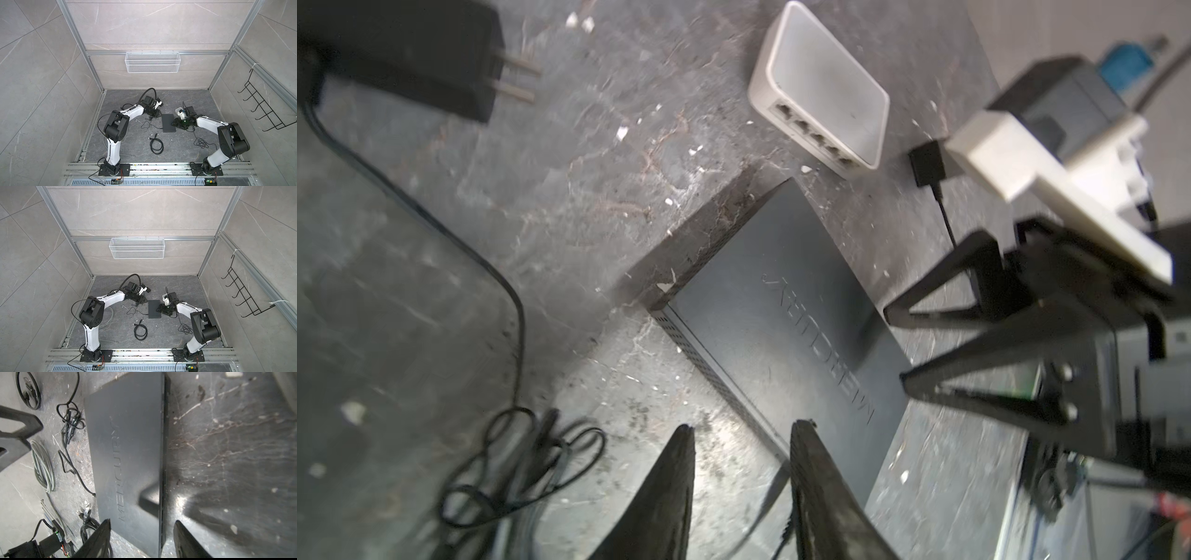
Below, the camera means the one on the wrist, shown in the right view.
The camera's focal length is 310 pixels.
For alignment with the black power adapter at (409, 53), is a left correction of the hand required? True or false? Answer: True.
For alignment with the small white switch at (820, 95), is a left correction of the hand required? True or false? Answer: False.
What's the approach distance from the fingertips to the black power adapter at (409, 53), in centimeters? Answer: About 5.8 cm.
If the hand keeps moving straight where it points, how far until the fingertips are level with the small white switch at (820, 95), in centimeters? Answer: About 16.6 cm.
